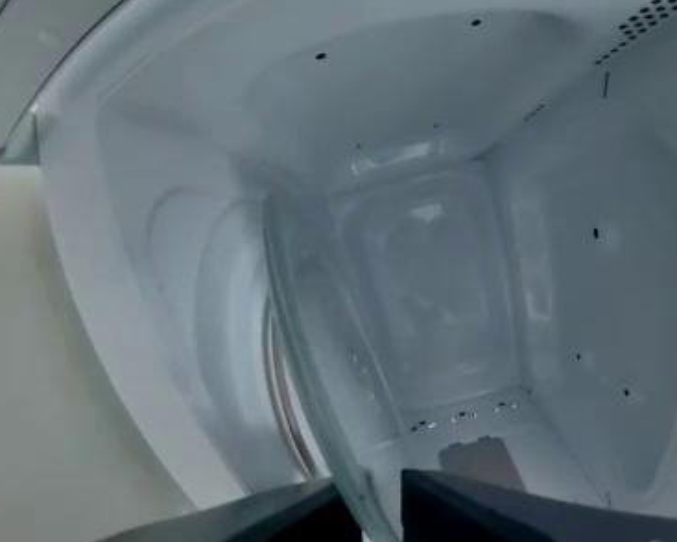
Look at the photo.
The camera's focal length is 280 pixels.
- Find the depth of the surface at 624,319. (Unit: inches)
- It's about 4.8 in away.
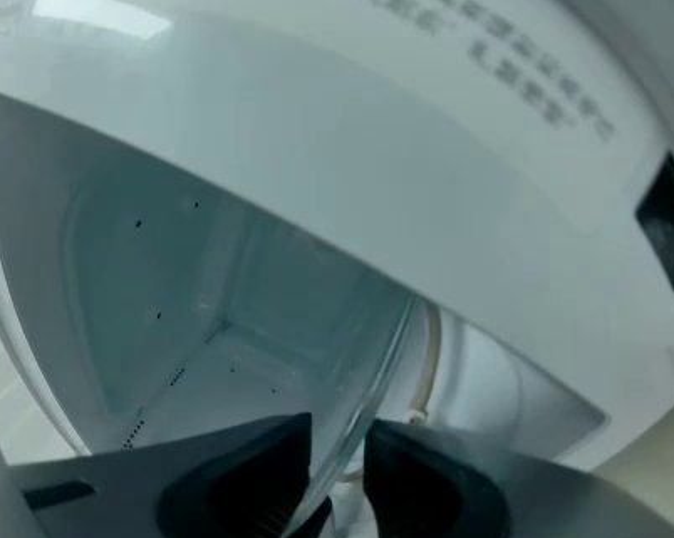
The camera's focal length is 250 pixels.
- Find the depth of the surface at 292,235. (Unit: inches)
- It's about 12.3 in away.
